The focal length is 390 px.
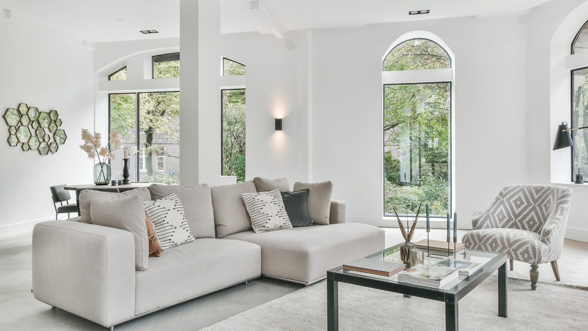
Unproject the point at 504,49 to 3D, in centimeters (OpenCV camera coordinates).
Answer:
(305, -167, 565)

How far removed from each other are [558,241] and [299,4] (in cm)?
396

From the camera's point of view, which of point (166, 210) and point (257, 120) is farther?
point (257, 120)

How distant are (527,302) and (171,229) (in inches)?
104

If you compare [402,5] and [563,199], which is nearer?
[563,199]

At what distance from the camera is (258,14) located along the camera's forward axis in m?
5.12

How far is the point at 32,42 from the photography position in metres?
5.95

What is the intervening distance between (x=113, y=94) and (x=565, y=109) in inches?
298

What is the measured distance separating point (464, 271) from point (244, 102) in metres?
5.36

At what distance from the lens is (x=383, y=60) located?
6141mm

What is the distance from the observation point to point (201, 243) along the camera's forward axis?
10.0ft

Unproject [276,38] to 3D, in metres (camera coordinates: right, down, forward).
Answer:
(-0.28, -2.07, 6.38)

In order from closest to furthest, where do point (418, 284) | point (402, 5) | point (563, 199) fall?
point (418, 284) < point (563, 199) < point (402, 5)

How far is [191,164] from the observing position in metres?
4.29

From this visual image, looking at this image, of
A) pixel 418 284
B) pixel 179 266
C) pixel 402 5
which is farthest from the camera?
pixel 402 5

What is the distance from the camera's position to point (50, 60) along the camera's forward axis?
628 centimetres

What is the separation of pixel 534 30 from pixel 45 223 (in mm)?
6183

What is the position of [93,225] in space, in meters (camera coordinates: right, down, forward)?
(-1.29, 0.39, 2.50)

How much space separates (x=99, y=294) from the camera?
2.20 meters

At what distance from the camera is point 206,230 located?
132 inches

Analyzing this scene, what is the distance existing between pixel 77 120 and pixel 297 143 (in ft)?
13.0

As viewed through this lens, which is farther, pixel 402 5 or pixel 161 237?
pixel 402 5

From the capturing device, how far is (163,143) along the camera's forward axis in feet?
24.1
